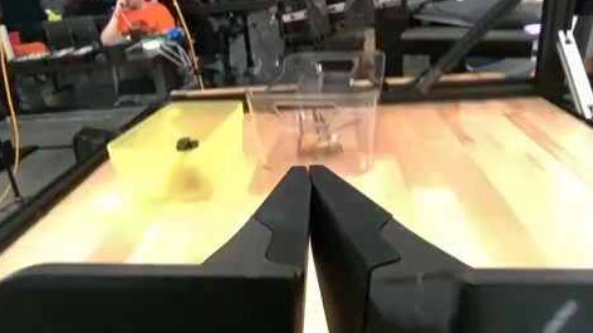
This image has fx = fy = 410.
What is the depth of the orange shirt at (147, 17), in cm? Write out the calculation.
Physical size ~ 34.7 cm
Edge pixels: (120, 19), (172, 16)
Size in pixels = sqrt((172 - 120)**2 + (19 - 16)**2) = 52 px
Depth = focal length * physical size / size in pixels = 410 * 34.7 / 52 = 273.6 cm
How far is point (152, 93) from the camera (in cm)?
316.2
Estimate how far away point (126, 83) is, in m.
3.299
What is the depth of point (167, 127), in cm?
63.6
